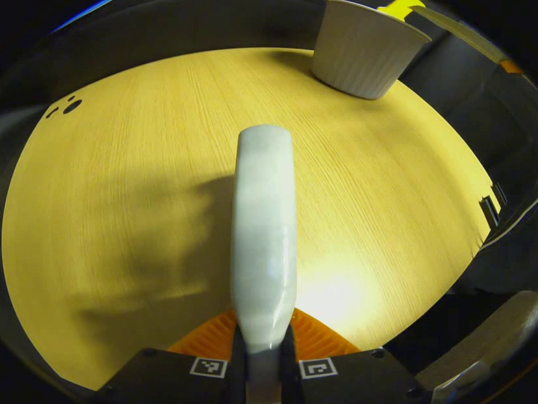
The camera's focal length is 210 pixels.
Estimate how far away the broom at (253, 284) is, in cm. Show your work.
Real span: about 3.1 cm
Edge pixels: (230, 284), (296, 284)
Span in the image = 296 - 230 = 66 px
Distance = focal length * real span / span in the image = 210 * 3.1 / 66 = 9.9 cm
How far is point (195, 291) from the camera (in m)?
0.163
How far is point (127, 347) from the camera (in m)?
0.133
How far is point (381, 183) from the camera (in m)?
0.218
